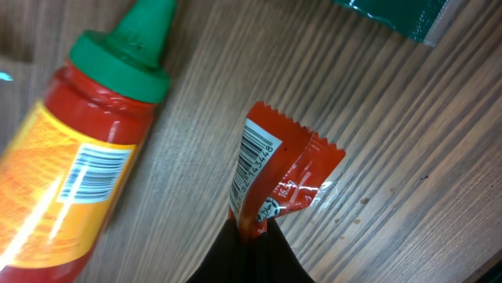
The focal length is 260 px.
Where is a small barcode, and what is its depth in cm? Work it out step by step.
Location: (100, 162)
Edge pixels: (72, 165), (116, 184)
Apparent size = √((116 − 72)² + (184 − 165)²) = 48 px
Physical size ≈ 2.1 cm
Depth = focal length × physical size / apparent size = 260 × 2.1 / 48 = 11.4 cm
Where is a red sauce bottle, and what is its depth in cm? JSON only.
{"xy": [68, 157], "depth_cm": 10.3}
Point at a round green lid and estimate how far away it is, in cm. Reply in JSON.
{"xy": [118, 56], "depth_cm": 10.1}
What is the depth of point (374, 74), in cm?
13.9
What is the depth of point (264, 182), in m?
0.08
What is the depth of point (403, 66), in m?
0.14
